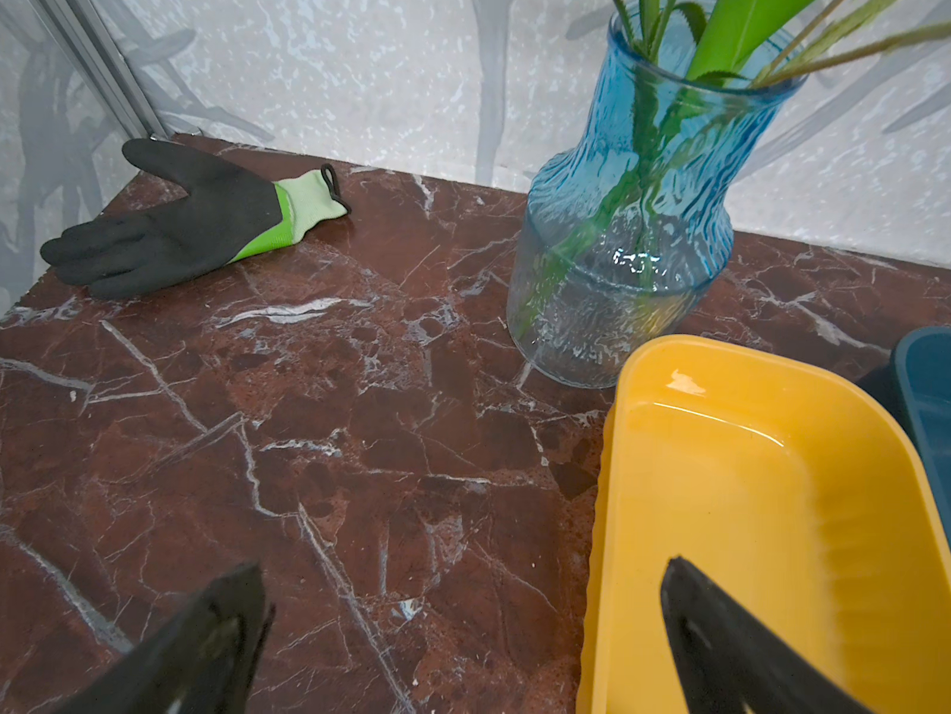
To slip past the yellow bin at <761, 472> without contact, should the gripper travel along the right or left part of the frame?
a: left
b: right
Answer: a
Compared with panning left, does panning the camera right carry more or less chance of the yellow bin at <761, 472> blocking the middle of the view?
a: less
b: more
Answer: b
